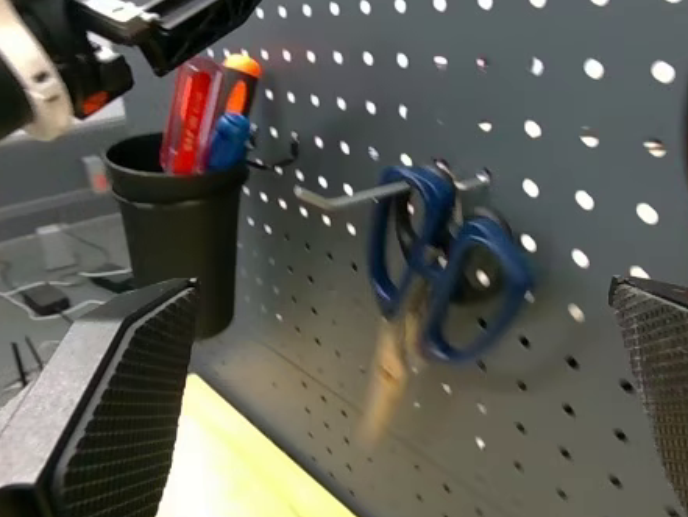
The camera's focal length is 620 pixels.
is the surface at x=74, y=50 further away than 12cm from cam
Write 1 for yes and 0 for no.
1
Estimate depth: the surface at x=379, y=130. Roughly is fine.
Around 29cm.
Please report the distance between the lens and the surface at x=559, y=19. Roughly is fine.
Around 20cm.
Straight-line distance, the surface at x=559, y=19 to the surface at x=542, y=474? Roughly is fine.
Around 20cm.
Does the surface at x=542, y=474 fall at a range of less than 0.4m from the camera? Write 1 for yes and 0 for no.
1
